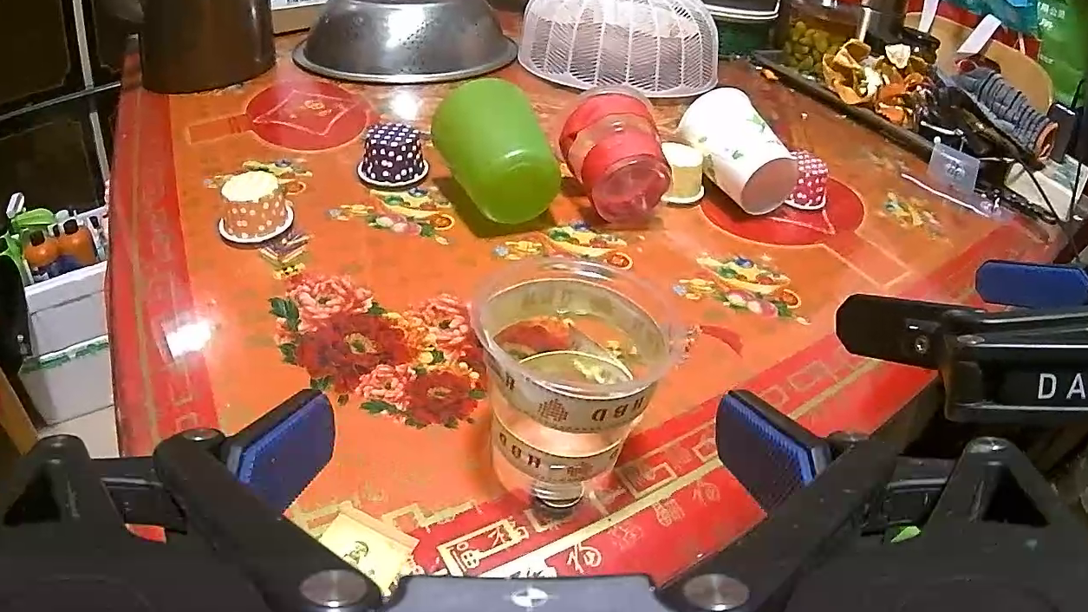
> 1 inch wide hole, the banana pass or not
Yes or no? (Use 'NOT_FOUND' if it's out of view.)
NOT_FOUND
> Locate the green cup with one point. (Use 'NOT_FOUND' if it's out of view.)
[495, 150]
